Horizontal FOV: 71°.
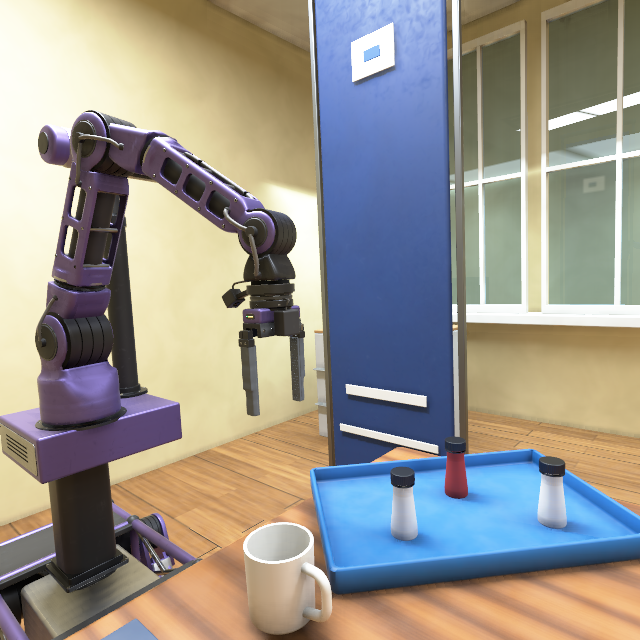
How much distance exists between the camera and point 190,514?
7.273 ft

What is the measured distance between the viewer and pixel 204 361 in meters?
3.03

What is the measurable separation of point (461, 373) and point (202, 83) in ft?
8.52

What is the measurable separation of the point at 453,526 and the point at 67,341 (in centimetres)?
71.3

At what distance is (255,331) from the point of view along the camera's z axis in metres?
0.63

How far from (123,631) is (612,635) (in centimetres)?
51.4

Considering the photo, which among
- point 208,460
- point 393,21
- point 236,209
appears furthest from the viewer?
point 208,460

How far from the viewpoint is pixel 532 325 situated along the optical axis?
10.804 ft

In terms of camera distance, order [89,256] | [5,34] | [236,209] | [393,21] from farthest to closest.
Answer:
[5,34], [393,21], [89,256], [236,209]

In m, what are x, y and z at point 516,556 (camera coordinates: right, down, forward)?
(0.245, 0.295, 0.559)

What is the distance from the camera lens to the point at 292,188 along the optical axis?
142.22 inches

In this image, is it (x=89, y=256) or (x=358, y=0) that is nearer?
(x=89, y=256)

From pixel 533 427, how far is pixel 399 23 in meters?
2.76

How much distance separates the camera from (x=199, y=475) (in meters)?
2.67

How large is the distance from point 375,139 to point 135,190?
165.1 centimetres

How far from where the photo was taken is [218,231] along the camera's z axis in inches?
121.70

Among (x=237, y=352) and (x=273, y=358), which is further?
(x=273, y=358)

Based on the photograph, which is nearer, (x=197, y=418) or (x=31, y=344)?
(x=31, y=344)

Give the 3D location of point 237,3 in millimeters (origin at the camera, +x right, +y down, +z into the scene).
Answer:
(-556, -2132, 3024)

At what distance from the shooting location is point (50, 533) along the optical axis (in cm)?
108.0

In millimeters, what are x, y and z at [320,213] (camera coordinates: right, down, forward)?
(2, -437, 1842)

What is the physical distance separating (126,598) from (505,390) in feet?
10.46

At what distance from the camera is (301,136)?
367.4cm
